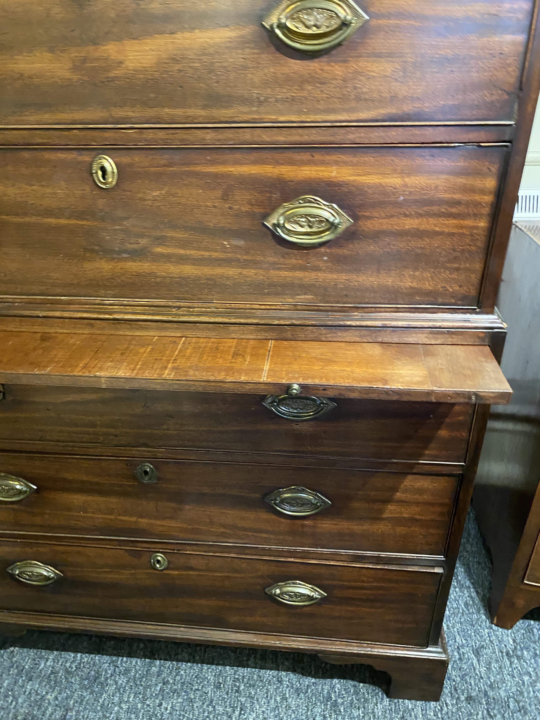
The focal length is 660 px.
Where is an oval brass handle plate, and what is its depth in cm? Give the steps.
Pixel: (307, 221)
Edges: (263, 221), (352, 222)
Span in pixels = √((352 − 263)² + (222 − 221)²) = 89 px
Real span ≈ 10.5 cm
Distance from the camera = focal length × real span / span in pixels = 660 × 10.5 / 89 = 77.9 cm
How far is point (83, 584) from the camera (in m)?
1.053
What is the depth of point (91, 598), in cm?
107.0
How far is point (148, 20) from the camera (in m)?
0.703
